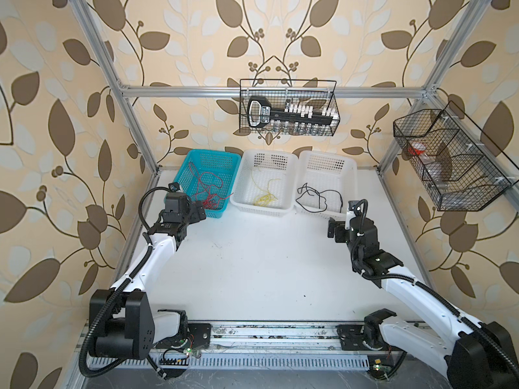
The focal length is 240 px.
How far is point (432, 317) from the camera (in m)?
0.47
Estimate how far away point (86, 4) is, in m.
0.74
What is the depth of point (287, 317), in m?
0.79
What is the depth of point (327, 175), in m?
1.18
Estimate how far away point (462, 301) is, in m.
0.78
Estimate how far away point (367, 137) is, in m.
1.11
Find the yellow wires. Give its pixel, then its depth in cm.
(267, 198), 108.4 cm
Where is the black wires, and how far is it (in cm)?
(319, 193), 110.3 cm
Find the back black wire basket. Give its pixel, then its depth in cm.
(284, 106), 82.0 cm
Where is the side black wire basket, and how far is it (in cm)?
(461, 171), 73.7 cm
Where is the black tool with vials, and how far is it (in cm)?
(296, 118), 83.8 cm
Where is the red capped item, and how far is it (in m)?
(416, 148), 0.820 m
